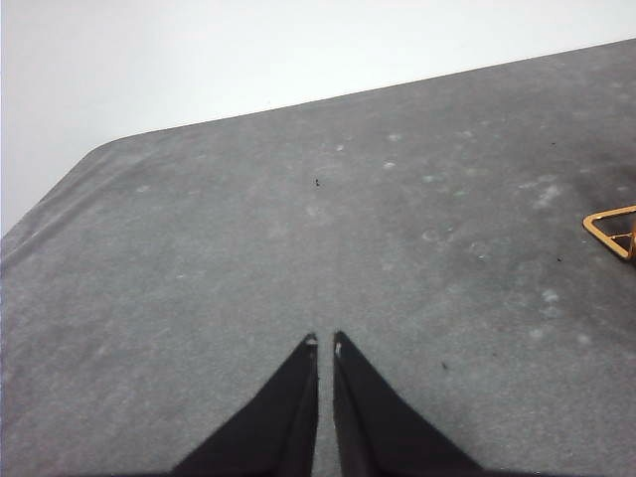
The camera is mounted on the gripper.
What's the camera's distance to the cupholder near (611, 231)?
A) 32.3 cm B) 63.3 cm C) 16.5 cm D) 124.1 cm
A)
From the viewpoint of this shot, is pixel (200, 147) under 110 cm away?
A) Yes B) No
A)
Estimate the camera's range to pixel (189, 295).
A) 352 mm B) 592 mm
A)
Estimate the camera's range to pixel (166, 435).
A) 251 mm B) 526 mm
A)
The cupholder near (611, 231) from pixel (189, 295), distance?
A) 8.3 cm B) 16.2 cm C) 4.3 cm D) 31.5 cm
D)
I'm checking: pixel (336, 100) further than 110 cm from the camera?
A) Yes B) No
B)
